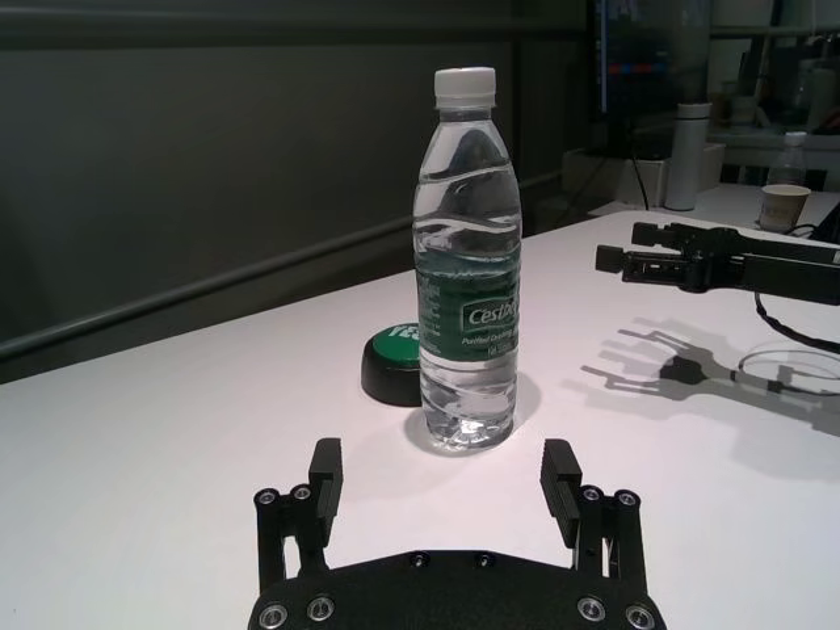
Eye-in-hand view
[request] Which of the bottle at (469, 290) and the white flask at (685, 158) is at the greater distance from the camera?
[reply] I think the white flask.
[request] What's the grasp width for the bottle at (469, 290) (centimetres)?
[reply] 6.1 centimetres or so.
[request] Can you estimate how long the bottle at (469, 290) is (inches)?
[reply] Roughly 9.1 inches at its longest.
